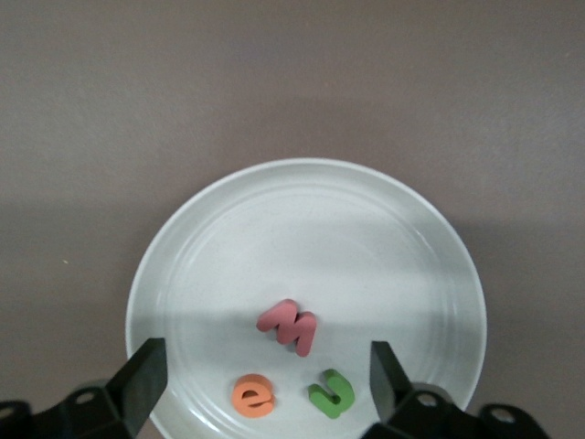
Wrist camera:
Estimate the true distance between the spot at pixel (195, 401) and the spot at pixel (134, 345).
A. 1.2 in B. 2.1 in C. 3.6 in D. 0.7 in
B. 2.1 in
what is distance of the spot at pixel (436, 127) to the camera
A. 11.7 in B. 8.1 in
B. 8.1 in
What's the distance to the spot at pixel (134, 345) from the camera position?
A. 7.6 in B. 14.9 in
A. 7.6 in
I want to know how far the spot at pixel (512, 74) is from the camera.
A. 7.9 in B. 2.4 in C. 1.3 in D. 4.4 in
A. 7.9 in
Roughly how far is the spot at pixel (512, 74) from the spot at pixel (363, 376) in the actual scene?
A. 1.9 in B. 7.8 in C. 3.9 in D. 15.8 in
B. 7.8 in
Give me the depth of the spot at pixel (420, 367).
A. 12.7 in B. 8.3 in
B. 8.3 in
